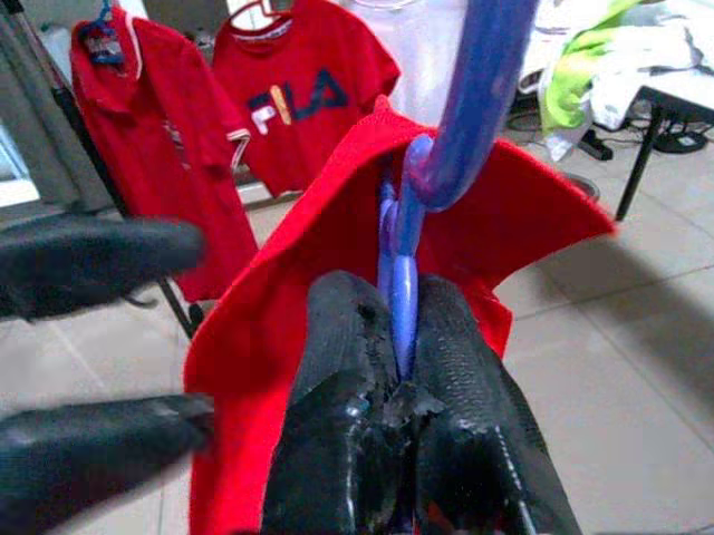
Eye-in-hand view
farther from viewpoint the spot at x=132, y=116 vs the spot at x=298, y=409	The spot at x=132, y=116
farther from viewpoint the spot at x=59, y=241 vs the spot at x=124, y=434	The spot at x=59, y=241
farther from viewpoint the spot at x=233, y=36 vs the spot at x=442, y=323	The spot at x=233, y=36
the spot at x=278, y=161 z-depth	38.8 inches
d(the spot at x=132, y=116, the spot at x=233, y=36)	10.1 inches
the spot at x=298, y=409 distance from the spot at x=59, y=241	3.9 inches
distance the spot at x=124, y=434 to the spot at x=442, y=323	3.1 inches
